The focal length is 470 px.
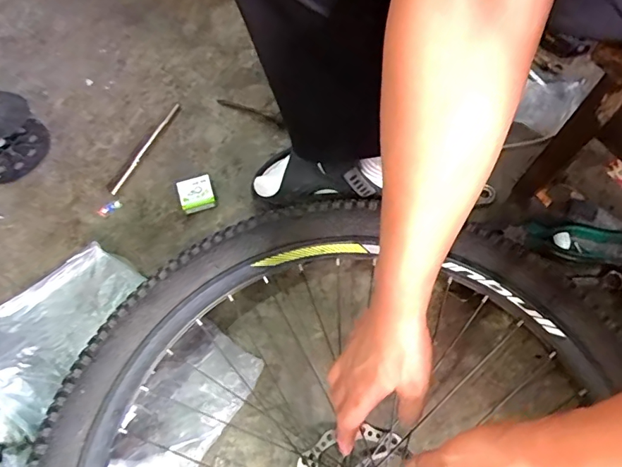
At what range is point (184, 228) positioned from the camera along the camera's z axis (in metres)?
0.652

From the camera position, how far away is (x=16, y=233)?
63.9cm

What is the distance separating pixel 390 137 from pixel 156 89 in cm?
55.6

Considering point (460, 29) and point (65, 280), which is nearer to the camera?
point (460, 29)

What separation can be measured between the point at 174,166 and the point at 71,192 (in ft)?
0.481

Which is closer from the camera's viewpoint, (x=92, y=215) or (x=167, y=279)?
(x=167, y=279)

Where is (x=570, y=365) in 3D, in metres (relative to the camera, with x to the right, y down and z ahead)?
(0.280, 0.142, 0.506)

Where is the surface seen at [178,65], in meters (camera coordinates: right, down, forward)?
(-0.221, -0.278, 0.780)

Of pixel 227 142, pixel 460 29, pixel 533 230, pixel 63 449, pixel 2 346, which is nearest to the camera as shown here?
pixel 460 29

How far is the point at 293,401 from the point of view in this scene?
0.548 metres

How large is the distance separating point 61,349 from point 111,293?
3.34 inches

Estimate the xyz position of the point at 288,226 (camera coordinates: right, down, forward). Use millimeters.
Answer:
(-26, -9, 559)

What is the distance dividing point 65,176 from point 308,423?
18.98 inches

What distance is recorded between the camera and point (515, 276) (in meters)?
0.535

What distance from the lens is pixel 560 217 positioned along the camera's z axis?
64.5 centimetres

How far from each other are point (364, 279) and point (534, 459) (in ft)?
1.045

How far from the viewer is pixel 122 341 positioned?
0.500m

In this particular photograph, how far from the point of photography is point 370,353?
40.1 centimetres

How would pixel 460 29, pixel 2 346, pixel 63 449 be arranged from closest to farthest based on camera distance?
pixel 460 29 < pixel 63 449 < pixel 2 346

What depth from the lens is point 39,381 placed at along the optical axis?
55.0 centimetres

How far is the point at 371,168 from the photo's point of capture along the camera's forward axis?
0.560m

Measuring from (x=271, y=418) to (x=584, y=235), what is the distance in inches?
18.10

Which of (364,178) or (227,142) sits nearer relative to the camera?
(364,178)
